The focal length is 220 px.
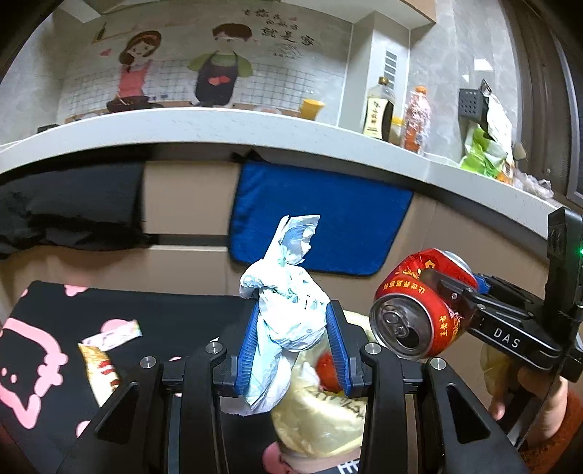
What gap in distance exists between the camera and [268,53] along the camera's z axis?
66.2 centimetres

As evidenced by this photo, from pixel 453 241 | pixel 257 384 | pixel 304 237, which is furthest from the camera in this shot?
pixel 453 241

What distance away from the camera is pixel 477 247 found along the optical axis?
31.3 centimetres

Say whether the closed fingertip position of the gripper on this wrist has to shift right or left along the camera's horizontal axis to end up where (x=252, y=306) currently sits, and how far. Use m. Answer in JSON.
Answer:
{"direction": "left", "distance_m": 0.019}

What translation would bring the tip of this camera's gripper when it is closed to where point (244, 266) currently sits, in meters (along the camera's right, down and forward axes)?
(-0.090, 0.003, 0.290)

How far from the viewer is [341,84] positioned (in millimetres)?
795

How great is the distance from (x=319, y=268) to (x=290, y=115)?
0.692 metres

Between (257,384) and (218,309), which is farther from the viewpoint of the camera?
(218,309)

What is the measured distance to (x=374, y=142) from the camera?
35.2cm

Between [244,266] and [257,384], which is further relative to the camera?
[244,266]

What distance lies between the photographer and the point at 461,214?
0.350m

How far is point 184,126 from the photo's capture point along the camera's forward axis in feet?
0.871

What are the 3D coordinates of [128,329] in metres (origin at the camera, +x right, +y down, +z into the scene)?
(-0.278, 0.141, 0.289)

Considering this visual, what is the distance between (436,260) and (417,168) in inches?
12.95

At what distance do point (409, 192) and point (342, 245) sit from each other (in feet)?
0.657

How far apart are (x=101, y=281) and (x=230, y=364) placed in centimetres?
46.8

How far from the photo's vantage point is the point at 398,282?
0.462ft

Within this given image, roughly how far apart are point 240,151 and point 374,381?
36.0 cm

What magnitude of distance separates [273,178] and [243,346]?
0.320 metres

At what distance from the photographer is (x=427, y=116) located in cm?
54.1

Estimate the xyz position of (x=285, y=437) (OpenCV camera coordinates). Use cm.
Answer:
(-0.9, 27.1, 23.2)

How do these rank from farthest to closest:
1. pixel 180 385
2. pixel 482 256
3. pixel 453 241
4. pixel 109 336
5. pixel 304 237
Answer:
pixel 453 241
pixel 482 256
pixel 109 336
pixel 304 237
pixel 180 385

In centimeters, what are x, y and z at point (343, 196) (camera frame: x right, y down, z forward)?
(9.7, -9.3, 40.7)

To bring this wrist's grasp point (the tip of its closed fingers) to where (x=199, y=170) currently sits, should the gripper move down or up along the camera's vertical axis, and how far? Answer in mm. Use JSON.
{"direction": "up", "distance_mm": 157}

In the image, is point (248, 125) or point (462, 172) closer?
point (248, 125)

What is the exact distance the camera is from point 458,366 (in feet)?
1.029

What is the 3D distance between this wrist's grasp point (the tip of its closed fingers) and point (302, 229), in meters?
0.045
